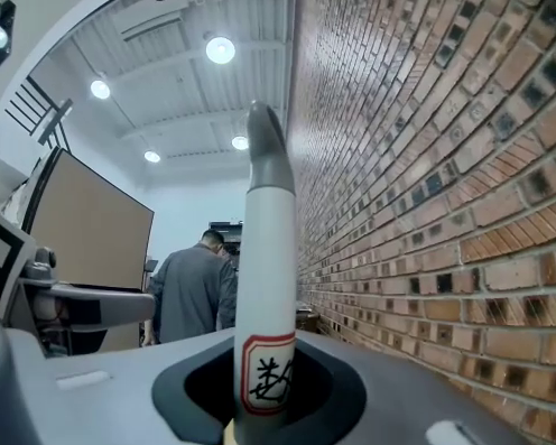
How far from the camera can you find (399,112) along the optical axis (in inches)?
17.43

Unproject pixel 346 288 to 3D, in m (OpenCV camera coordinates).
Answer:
(0.370, 0.342, 0.823)

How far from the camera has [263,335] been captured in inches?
2.39

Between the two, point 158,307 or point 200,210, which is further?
point 200,210

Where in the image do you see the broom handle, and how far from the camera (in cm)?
(268,263), 7.1 cm

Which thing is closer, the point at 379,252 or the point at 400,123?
the point at 400,123

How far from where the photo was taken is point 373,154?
625 millimetres

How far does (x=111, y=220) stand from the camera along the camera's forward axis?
83.0cm

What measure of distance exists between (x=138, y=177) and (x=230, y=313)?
23.200ft

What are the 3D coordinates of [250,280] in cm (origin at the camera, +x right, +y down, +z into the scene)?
(-1.2, 2.5, 6.9)

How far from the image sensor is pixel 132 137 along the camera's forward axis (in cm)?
435.3

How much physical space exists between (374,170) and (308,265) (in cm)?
127.8

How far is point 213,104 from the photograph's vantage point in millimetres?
4119

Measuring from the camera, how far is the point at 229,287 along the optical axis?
37.34 inches

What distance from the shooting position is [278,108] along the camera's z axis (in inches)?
173.57

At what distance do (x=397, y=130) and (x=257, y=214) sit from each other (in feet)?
2.090

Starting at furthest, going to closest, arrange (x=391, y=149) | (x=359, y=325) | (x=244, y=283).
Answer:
(x=359, y=325) > (x=391, y=149) > (x=244, y=283)

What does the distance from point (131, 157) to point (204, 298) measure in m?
6.918
